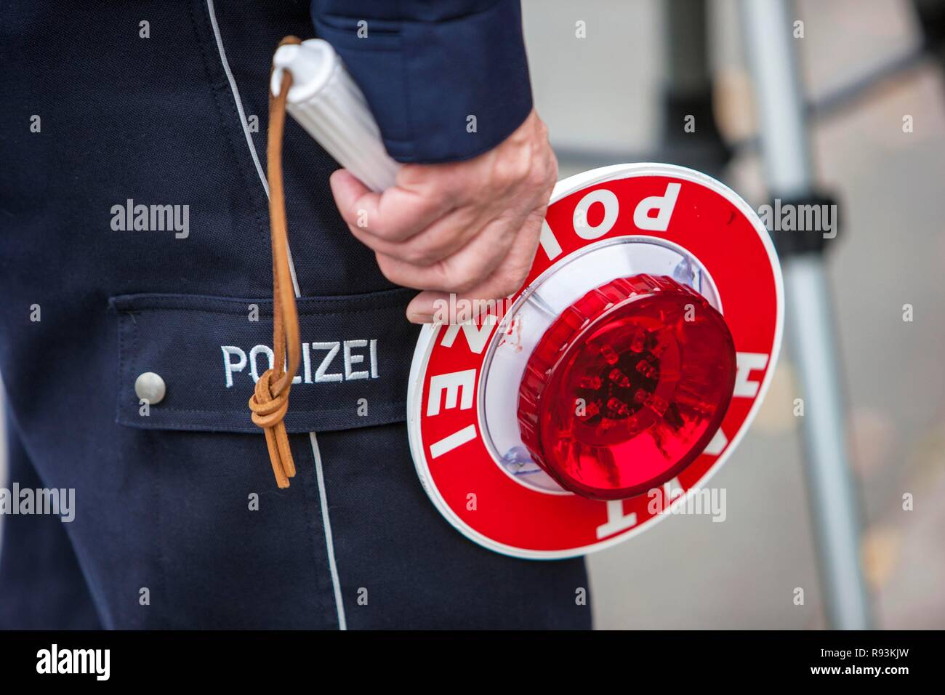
need distance the white ribbed handle @ (334, 110) to the red light lens @ (627, 387)
I need it in m. Answer: 0.169 m
need distance the uniform pocket @ (242, 352) to the spot at pixel (440, 127)
I need it in m. Answer: 0.144 m
need distance the spot at pixel (222, 226) to the spot at pixel (543, 249)
I need it in m. Answer: 0.135 m
How much further away from here is the uniform pocket @ (242, 352) than the white ribbed handle @ (334, 110) in m? Answer: 0.083 m
